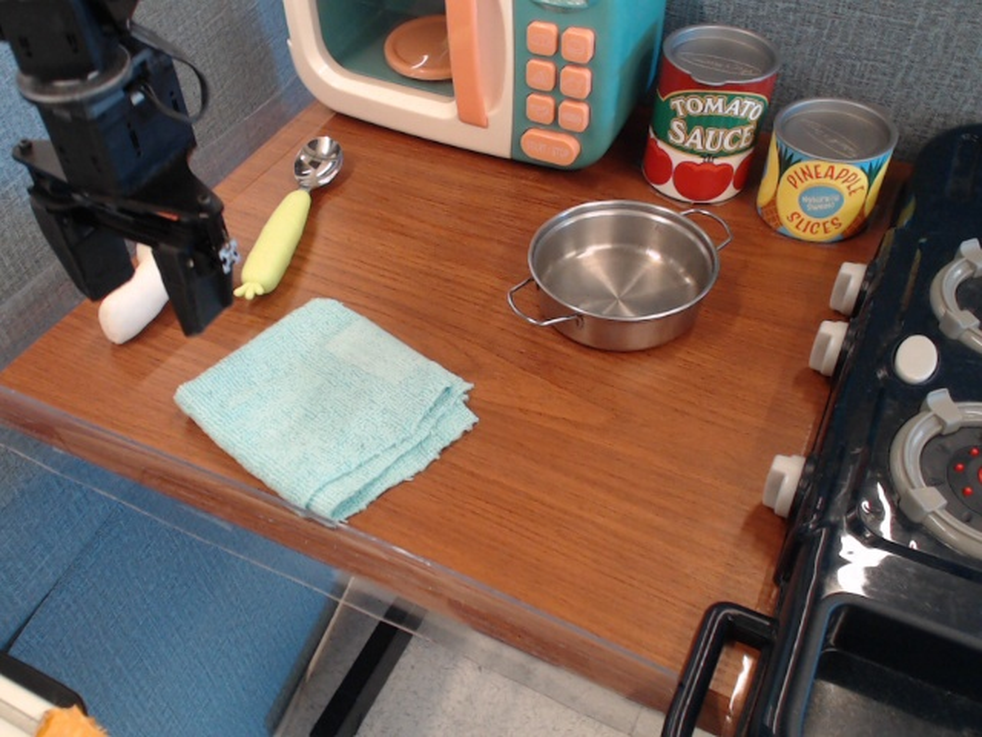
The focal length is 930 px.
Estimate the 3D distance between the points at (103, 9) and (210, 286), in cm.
11.9
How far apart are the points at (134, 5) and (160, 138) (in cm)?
5.0
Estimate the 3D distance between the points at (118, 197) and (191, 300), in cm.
4.8
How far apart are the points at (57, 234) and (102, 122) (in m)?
0.074
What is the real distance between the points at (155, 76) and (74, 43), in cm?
3.9
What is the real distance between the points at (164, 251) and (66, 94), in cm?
6.6
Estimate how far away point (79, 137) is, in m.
0.343
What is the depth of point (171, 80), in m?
0.363
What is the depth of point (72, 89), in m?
0.327
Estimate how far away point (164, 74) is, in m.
0.359
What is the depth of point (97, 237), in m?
0.407
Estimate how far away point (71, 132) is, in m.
0.344
